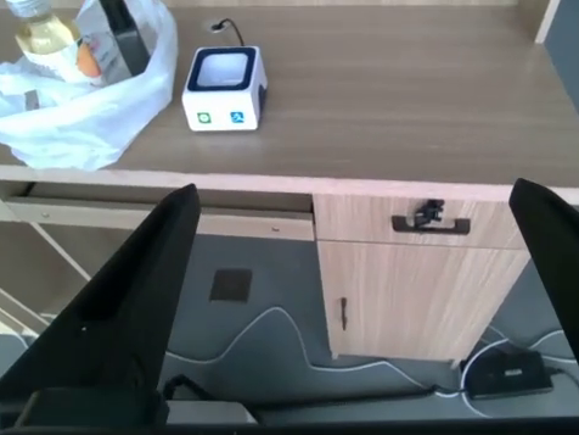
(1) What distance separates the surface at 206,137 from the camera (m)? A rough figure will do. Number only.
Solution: 0.53
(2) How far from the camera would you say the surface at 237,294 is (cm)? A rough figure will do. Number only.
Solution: 109
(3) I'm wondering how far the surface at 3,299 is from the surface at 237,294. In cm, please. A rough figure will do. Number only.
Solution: 56
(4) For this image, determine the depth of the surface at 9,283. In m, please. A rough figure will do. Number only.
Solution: 1.01
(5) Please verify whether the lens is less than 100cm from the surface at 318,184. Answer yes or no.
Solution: yes
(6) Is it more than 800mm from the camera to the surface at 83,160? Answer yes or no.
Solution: no
